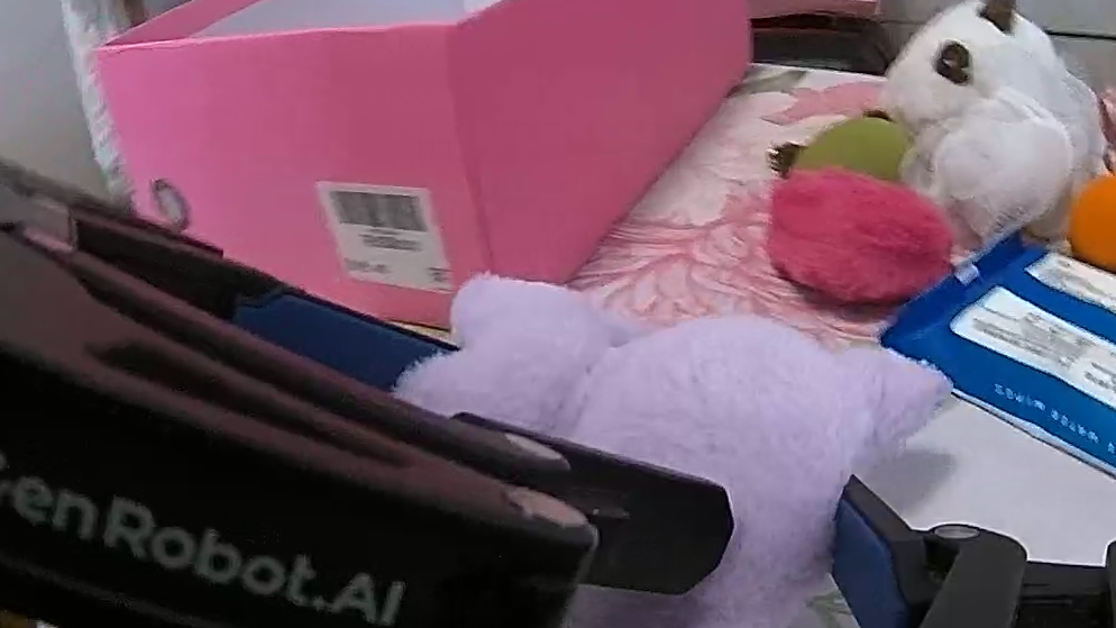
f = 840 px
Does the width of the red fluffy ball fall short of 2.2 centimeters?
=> no
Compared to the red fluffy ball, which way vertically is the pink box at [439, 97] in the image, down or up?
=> up
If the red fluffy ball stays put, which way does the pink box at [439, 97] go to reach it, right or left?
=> right
